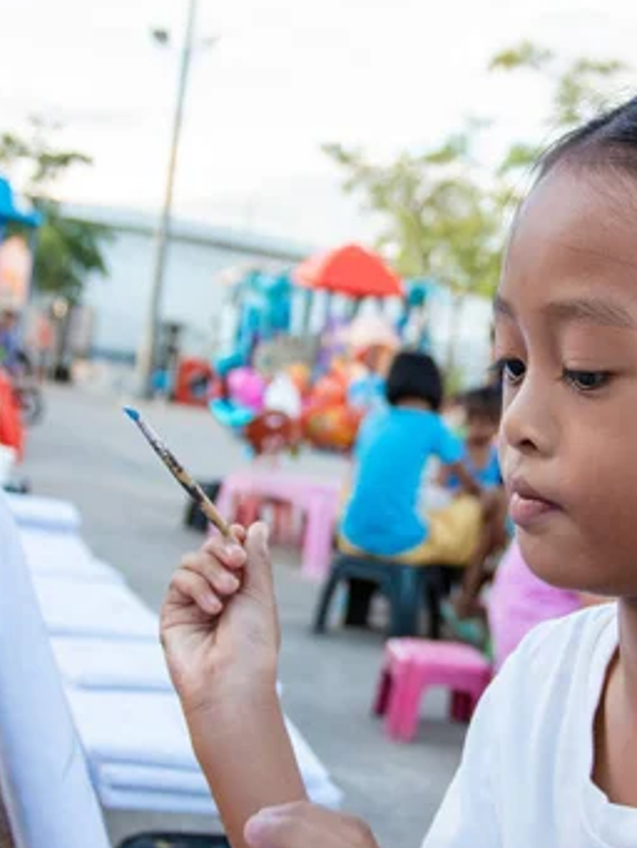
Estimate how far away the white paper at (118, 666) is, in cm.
221.5
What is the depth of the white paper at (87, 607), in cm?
255.5
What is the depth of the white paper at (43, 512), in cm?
347.1
